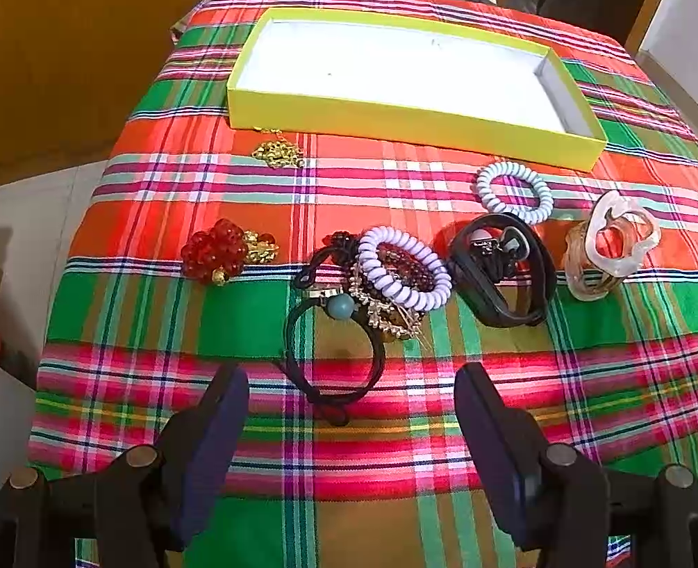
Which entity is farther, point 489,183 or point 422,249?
point 489,183

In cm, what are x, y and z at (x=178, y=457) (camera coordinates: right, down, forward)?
(-3.4, 3.5, 7.6)

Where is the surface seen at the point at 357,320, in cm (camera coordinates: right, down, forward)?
(0.4, 1.8, 21.1)

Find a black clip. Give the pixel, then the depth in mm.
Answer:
[502, 277], 224 mm

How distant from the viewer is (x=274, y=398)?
18.8 cm

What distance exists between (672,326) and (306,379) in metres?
0.24

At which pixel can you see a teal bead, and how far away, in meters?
(339, 307), 0.205 meters

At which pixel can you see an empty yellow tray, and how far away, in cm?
(401,119), 26.4 cm

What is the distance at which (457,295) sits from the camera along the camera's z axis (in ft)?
0.73

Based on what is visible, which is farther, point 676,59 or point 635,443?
point 676,59

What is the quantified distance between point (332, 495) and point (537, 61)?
409 millimetres

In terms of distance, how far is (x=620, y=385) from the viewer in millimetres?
201

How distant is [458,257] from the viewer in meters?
0.22

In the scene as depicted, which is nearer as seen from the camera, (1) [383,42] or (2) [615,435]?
(2) [615,435]

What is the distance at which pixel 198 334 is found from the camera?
20.0 centimetres

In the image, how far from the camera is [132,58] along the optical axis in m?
0.70

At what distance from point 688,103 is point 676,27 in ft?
1.23

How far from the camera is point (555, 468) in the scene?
70 mm

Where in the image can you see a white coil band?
(514,192)

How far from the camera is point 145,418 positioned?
6.89 inches

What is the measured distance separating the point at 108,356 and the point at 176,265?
0.06 meters

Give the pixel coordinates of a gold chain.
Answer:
[277,151]
